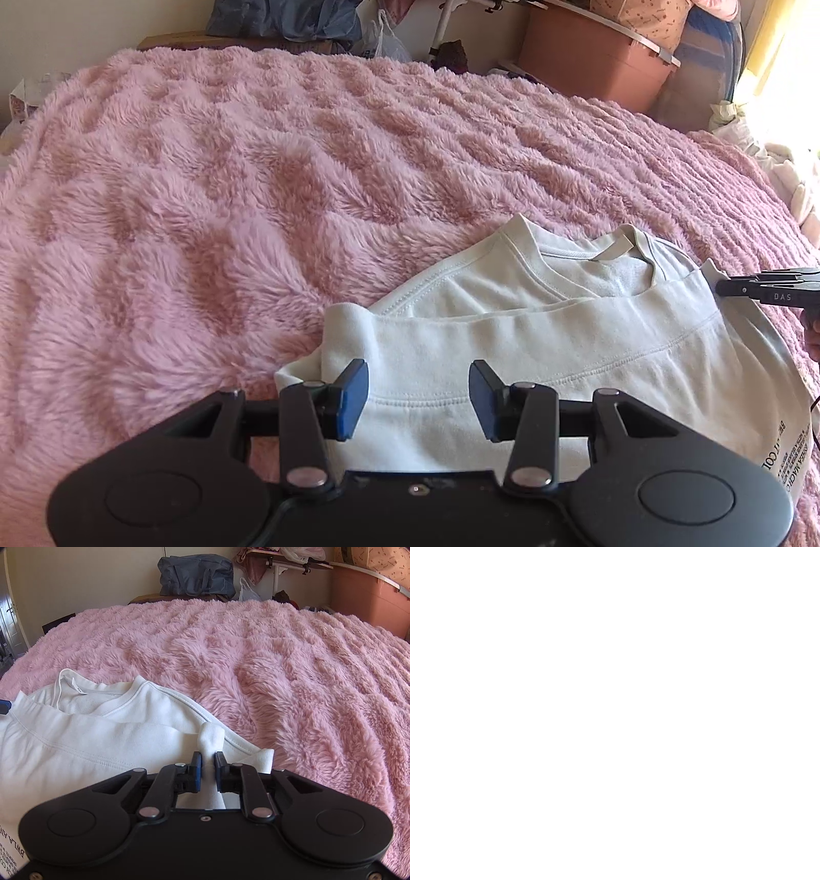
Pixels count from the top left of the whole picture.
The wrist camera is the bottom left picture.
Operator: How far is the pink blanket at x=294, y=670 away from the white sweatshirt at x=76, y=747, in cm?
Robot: 30.1 centimetres
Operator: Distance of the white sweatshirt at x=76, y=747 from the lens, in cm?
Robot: 18.1 centimetres
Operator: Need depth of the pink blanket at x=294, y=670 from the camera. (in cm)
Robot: 24.7 centimetres
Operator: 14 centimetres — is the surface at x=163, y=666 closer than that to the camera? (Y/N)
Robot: N
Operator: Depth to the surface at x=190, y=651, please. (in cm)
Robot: 27.7 centimetres
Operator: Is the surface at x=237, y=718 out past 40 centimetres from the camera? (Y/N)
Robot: N
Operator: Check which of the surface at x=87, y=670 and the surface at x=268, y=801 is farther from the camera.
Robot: the surface at x=87, y=670
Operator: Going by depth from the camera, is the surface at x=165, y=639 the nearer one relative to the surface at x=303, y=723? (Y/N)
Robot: N
